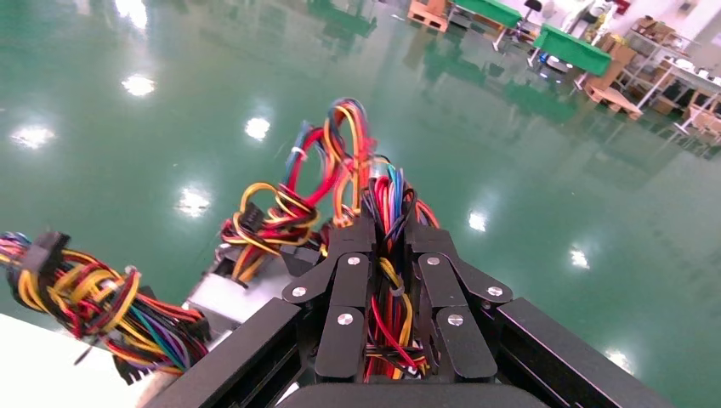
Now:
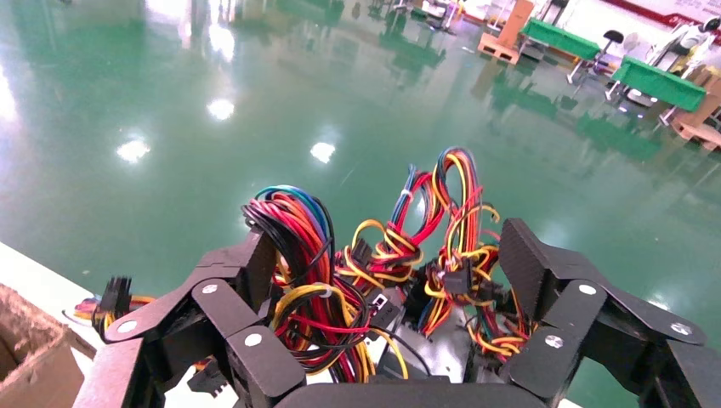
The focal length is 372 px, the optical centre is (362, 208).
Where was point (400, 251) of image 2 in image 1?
[293, 213]
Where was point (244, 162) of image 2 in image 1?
[166, 142]
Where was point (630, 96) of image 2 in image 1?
[549, 62]
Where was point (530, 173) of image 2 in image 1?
[462, 139]
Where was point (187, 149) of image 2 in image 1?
[98, 130]
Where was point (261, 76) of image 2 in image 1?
[179, 47]
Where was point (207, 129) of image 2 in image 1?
[121, 107]
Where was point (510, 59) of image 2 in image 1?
[439, 27]
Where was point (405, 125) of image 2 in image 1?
[339, 96]
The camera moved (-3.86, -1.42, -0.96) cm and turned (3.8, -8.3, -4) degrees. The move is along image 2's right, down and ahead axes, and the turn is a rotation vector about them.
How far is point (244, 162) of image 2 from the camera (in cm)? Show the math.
In image 1: (166, 142)
Lens distortion: small
Corrected for the turn = (166, 142) rotated by (-3.8, 8.3, 4) degrees = (236, 160)
Disparity in x = 236 - 244 = -8 px, too small to triangulate
Depth by eye ≈ 175.8 cm
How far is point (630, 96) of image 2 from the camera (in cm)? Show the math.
In image 1: (549, 62)
Lens distortion: small
Corrected for the turn = (549, 62) rotated by (-3.8, 8.3, 4) degrees = (627, 94)
Disparity in x = 627 - 630 = -3 px, too small to triangulate
Depth by eye ≈ 424.0 cm
